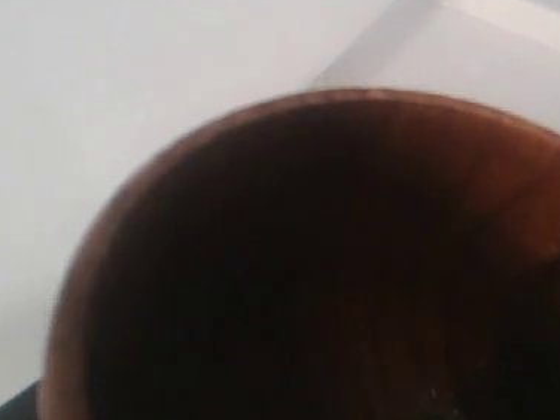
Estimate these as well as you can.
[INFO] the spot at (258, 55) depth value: 33.7 centimeters
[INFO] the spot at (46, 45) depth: 34.2 centimeters
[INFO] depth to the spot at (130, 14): 35.9 centimeters
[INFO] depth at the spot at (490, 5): 34.8 centimeters
